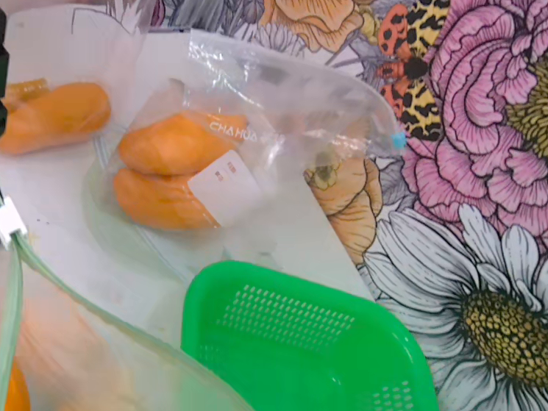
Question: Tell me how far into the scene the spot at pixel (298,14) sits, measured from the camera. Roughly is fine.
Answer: approximately 73 centimetres

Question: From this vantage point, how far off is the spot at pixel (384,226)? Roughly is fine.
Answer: approximately 69 centimetres

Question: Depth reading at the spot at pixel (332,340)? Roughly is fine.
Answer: approximately 59 centimetres

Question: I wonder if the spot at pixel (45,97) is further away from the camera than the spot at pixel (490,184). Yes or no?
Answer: no

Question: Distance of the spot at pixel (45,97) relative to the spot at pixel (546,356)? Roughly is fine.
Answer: approximately 57 centimetres

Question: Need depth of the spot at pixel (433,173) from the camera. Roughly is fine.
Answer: approximately 64 centimetres

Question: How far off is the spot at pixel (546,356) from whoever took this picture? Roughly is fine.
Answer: approximately 59 centimetres

